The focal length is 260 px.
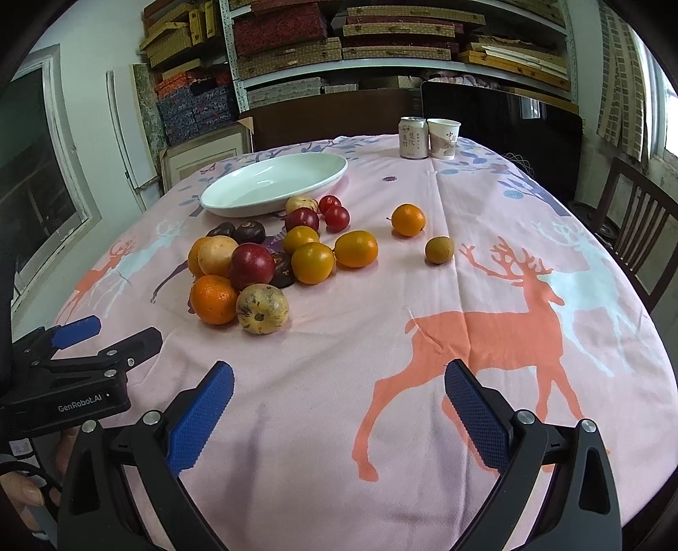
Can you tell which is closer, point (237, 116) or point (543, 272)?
point (543, 272)

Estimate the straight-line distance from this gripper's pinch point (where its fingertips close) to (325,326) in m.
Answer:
0.073

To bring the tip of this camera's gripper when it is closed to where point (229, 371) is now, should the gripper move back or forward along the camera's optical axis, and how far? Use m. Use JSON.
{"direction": "back", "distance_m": 0.025}

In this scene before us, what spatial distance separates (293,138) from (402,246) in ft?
3.873

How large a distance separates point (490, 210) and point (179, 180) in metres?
1.587

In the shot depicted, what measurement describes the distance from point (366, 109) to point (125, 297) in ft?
4.067

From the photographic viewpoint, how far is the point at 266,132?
44.84 inches

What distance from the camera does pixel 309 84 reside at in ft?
3.356

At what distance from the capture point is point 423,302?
205 millimetres

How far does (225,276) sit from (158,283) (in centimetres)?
14.0

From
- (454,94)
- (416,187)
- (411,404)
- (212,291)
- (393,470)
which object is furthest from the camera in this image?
(454,94)

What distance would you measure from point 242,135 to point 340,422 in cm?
140.5

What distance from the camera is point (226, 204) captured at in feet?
1.316

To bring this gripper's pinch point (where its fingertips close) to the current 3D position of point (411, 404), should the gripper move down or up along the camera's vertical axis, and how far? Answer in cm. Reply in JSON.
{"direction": "down", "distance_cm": 3.4}

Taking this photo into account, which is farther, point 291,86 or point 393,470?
point 291,86

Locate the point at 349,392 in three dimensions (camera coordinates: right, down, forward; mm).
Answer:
(6, 65, 156)

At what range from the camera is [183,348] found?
0.645 feet

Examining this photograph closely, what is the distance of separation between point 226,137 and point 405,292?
1381 mm

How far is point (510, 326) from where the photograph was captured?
0.173 meters

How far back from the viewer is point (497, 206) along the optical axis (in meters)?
0.297

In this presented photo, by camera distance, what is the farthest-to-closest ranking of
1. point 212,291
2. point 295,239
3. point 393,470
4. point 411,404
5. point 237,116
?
point 237,116, point 295,239, point 212,291, point 411,404, point 393,470

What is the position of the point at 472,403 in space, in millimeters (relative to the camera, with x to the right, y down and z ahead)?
(49, 42, 81)

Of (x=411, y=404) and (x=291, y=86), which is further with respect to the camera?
(x=291, y=86)

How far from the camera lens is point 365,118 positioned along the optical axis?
1068mm

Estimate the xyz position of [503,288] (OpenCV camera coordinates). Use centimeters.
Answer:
(14.7, -0.1, 20.4)

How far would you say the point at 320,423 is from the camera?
0.142 m

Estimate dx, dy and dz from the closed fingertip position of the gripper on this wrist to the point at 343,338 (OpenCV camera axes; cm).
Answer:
(0.1, -0.1, 6.0)
